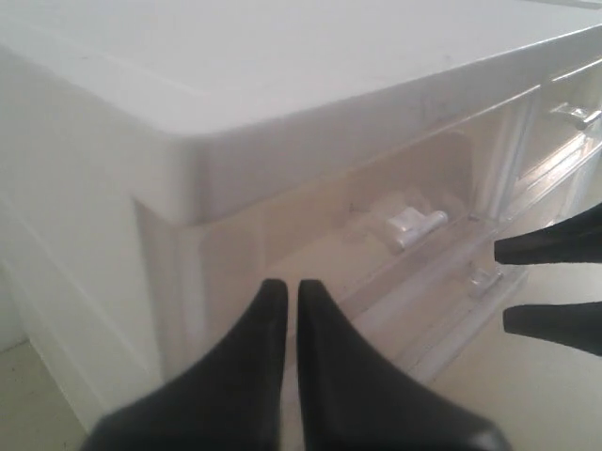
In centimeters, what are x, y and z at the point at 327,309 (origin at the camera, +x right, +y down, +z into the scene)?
(0.6, 2.2, 9.8)

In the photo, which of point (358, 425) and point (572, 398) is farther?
point (572, 398)

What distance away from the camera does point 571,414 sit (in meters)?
0.30

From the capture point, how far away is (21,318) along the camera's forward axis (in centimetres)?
32.8

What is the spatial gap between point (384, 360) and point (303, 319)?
0.082ft

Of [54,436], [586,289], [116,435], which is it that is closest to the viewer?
[116,435]

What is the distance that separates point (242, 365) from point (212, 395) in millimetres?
11

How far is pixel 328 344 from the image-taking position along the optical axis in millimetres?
83

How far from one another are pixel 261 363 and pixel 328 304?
0.03m

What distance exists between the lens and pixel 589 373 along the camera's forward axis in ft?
1.07

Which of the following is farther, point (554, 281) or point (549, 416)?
point (554, 281)

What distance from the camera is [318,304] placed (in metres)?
0.10

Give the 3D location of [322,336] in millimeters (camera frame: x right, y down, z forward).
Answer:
(4, 24, 86)

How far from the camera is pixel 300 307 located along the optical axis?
0.336ft

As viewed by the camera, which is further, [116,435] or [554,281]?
[554,281]

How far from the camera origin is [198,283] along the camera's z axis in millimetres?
120

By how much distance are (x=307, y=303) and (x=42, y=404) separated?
0.29 metres

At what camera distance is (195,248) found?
0.377ft

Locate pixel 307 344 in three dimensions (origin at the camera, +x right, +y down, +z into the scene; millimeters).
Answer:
(2, 27, 91)

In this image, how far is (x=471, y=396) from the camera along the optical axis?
1.016ft

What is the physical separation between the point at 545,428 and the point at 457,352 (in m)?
0.07

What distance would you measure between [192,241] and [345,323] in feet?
0.15

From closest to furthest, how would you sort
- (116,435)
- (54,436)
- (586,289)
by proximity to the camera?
1. (116,435)
2. (54,436)
3. (586,289)
